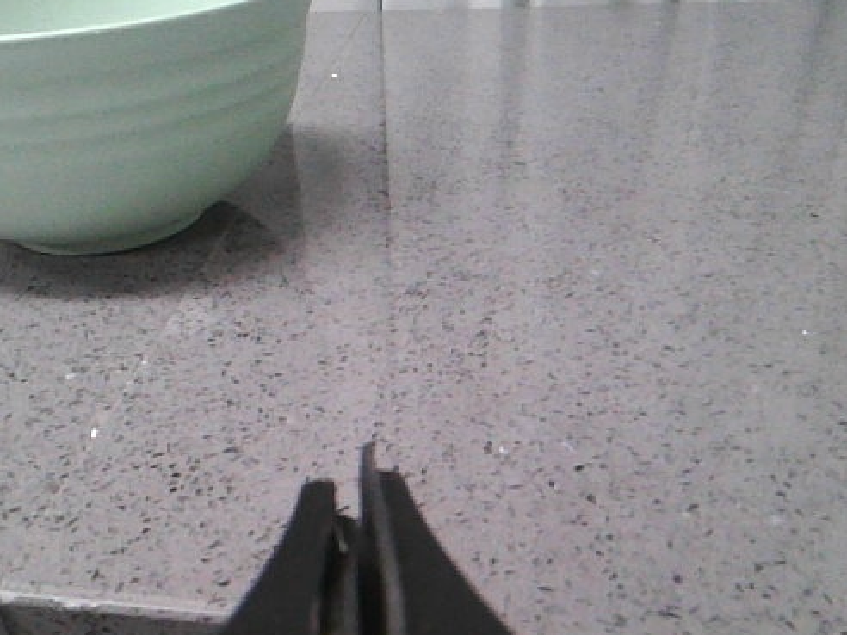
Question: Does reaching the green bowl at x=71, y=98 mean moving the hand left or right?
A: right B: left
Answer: B: left

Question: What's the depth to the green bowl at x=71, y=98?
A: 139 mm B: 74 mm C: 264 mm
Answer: C: 264 mm

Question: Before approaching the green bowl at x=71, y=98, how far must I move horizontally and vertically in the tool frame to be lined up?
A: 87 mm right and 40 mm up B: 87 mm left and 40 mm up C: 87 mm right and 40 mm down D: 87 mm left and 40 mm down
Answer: B: 87 mm left and 40 mm up

